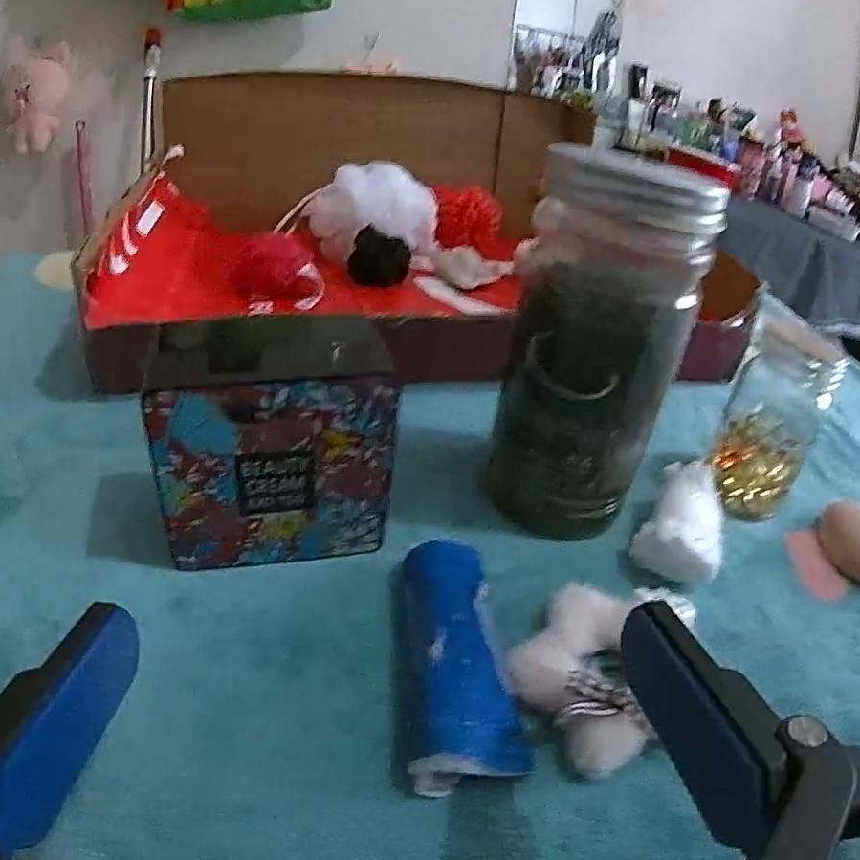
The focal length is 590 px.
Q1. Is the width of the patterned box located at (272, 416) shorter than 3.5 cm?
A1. no

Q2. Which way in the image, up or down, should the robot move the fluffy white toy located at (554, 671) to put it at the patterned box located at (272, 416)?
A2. up

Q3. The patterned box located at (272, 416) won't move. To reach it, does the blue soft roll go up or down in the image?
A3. up

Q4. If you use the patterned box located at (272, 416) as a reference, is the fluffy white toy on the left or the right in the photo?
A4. right

